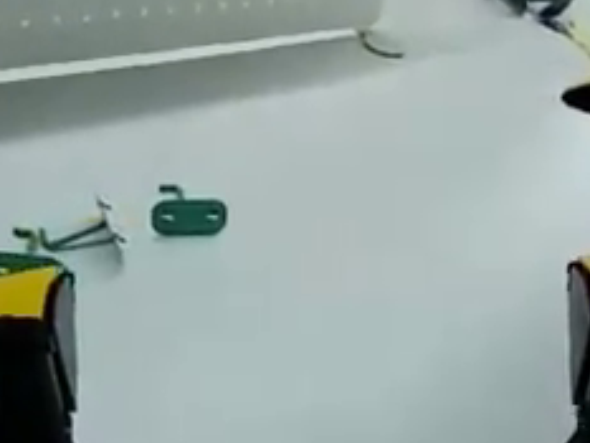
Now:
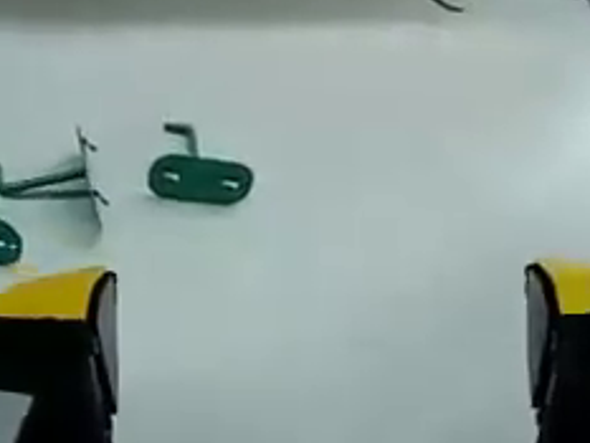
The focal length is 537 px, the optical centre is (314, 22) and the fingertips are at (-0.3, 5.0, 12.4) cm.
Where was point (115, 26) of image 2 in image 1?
[109, 123]
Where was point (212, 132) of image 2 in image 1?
[196, 187]
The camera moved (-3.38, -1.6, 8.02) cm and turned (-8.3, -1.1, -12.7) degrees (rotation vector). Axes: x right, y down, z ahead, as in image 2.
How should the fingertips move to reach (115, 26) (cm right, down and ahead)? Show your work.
Same point in image 1: (109, 123)
Lens distortion: too large to triangulate
Estimated depth ~ 28.5 cm
Right of the camera ~ -11.1 cm
Down from the camera ~ 0.2 cm
Offset = (right, down, depth) - fingertips = (-11.1, 0.2, 28.5) - (-0.3, 5.0, 12.4) = (-10.8, -4.8, 16.1) cm
Between the fingers? no
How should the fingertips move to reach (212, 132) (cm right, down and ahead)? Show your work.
Same point in image 1: (196, 187)
Lens distortion: too large to triangulate
Estimated depth ~ 25.8 cm
Right of the camera ~ -5.0 cm
Down from the camera ~ 5.4 cm
Offset = (right, down, depth) - fingertips = (-5.0, 5.4, 25.8) - (-0.3, 5.0, 12.4) = (-4.7, 0.4, 13.4) cm
Between the fingers? no
